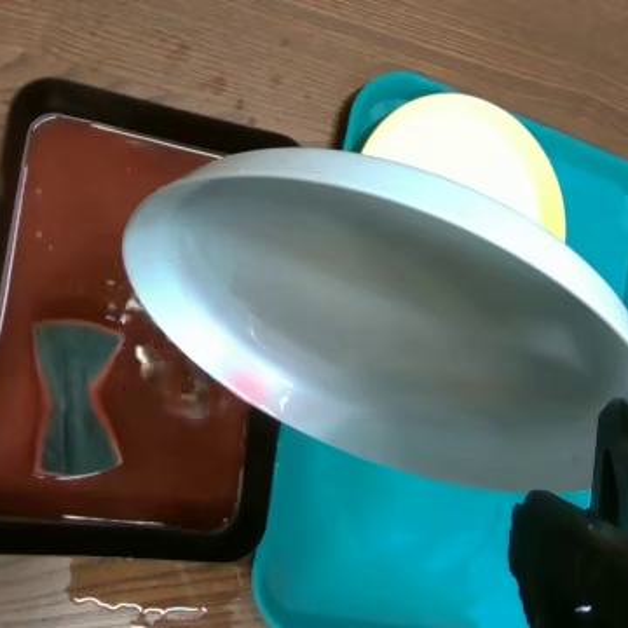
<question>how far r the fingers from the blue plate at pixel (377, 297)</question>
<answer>12.8 cm.</answer>
